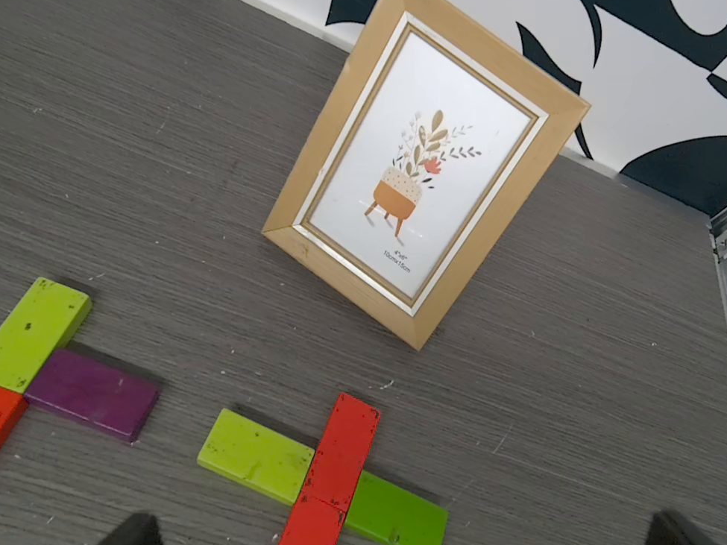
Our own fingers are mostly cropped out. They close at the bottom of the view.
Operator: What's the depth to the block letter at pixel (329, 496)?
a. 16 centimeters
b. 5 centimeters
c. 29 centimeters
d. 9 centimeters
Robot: c
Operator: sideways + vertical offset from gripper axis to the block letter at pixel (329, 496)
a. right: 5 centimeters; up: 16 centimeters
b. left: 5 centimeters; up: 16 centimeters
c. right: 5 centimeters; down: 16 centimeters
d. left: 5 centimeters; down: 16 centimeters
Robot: d
